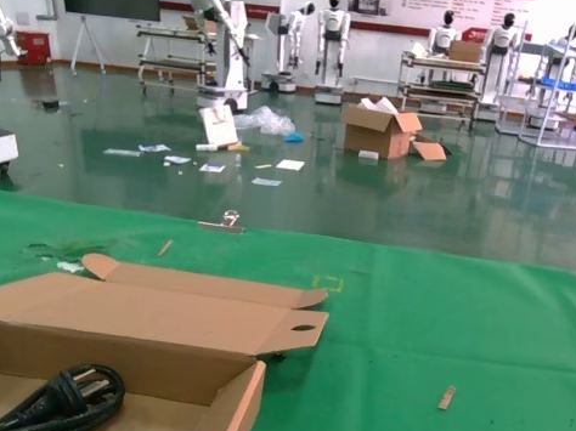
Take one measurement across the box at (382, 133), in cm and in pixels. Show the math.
Real span: about 55.9 cm
Endpoints: (346, 129), (410, 137)
Span in the image = sqrt((410 - 346)^2 + (137 - 129)^2) = 64 px
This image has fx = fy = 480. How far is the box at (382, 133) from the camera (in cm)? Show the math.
Distance from the camera = focal length * real span / span in the image = 480 * 55.9 / 64 = 419.2 cm
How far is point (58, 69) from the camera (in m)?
6.092
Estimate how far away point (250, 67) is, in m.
5.128
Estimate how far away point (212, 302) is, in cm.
53.5
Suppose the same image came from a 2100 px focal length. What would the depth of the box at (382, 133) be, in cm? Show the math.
Distance from the camera = focal length * real span / span in the image = 2100 * 55.9 / 64 = 1834.2 cm
